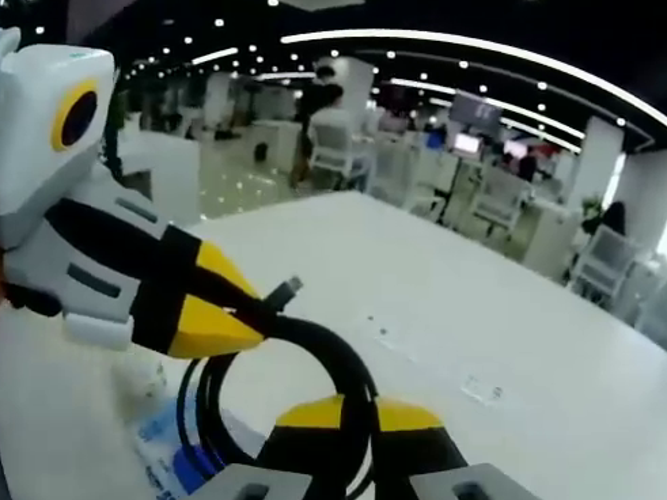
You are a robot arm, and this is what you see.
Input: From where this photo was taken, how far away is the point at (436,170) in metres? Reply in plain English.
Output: Around 3.35m.
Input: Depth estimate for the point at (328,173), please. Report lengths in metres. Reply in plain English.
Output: 3.17m or so.
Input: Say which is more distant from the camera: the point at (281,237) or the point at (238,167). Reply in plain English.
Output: Farther: the point at (238,167)
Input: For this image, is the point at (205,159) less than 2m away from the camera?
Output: No.
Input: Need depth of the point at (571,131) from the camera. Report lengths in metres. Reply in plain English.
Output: Close to 3.72m.
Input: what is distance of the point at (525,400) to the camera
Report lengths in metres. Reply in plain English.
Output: That's 0.31m.
